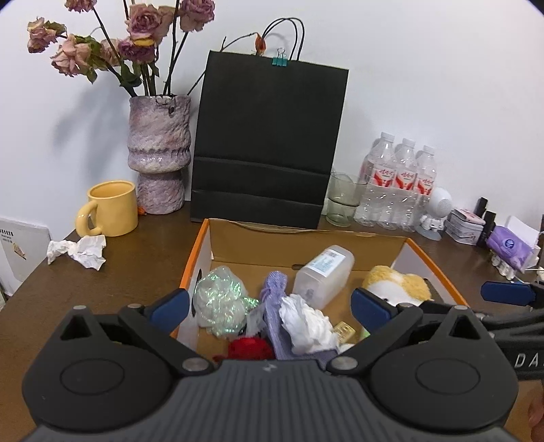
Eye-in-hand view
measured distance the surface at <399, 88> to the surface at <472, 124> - 0.271 m
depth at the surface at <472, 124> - 0.501 m
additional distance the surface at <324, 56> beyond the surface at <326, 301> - 0.146 m
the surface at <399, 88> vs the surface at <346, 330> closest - the surface at <346, 330>
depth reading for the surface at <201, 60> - 0.444 m
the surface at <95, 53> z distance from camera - 0.278 m
